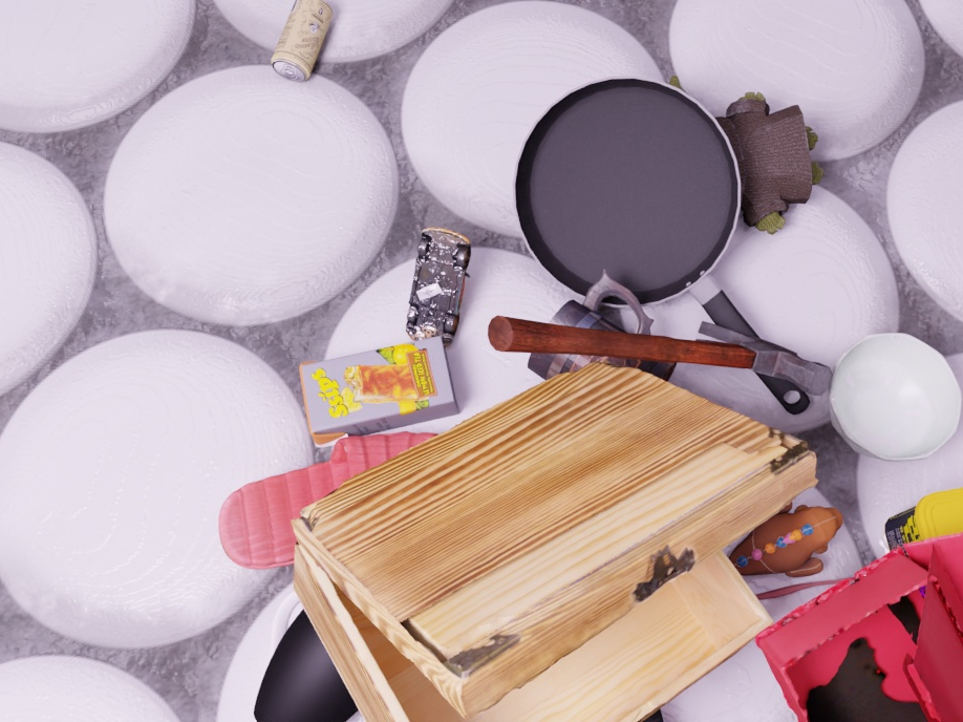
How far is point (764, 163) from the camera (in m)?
0.880
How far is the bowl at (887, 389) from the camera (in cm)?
86.1
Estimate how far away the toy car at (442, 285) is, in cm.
87.4
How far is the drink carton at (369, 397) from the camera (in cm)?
84.3
